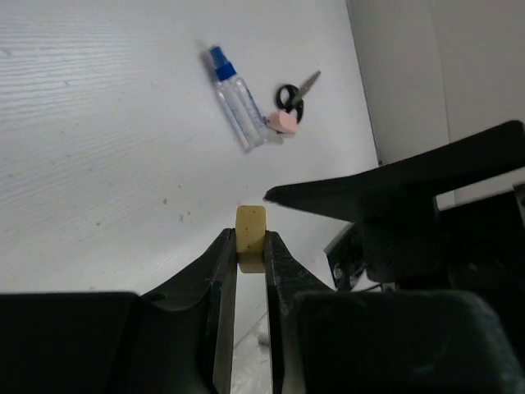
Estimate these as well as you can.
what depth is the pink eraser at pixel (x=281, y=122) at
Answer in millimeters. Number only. 429
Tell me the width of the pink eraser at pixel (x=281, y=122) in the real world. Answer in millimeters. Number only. 27
